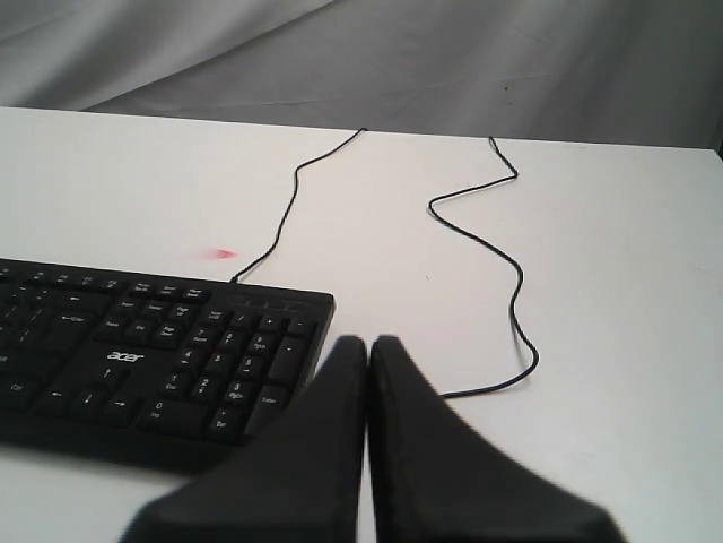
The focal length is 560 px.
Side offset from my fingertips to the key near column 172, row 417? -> 10.2 cm to the left
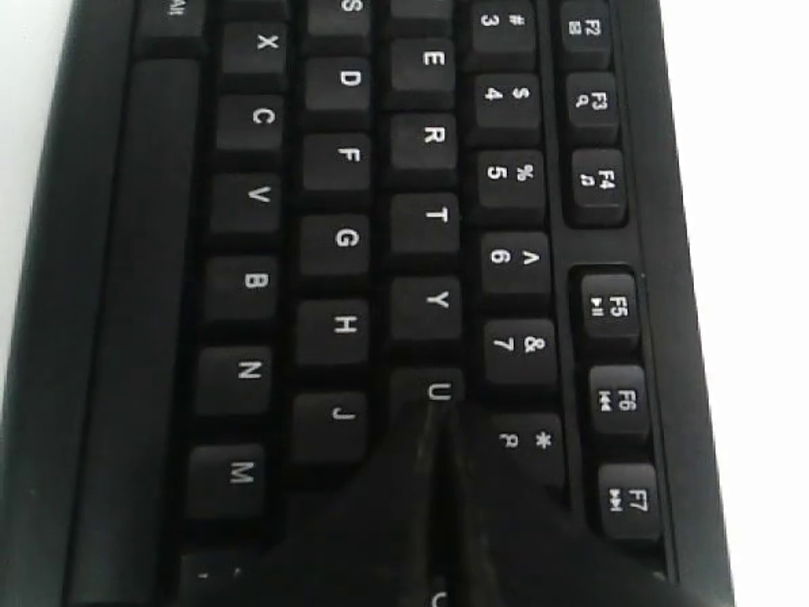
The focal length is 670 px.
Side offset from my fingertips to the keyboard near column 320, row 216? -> 2.5 cm to the left
